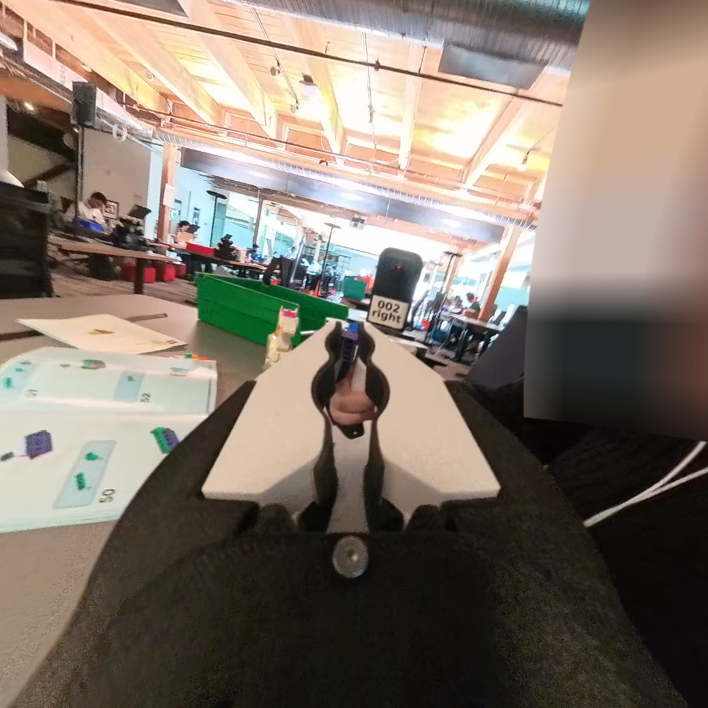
- For the surface at column 294, row 260 and the surface at column 109, row 262, whose distance to the camera is larger?
- The surface at column 109, row 262, I'd say.
- For the surface at column 509, row 420 and the surface at column 448, row 649, whose distance to the camera is larger?
- The surface at column 509, row 420, I'd say.
- For the surface at column 414, row 370 and the surface at column 537, row 131, whose distance to the camera is larger?
- The surface at column 537, row 131, I'd say.
- How far is the surface at column 448, row 649 from the surface at column 414, row 370?
- 0.07 m or so.
- distance from camera to the surface at column 126, row 6?
- About 3.25 m.
- how far between the surface at column 294, row 260 and the surface at column 509, row 420
- 1.95 m
- Between the surface at column 109, row 262 and the surface at column 126, row 6, how far is it?
- My estimate is 2.95 m.
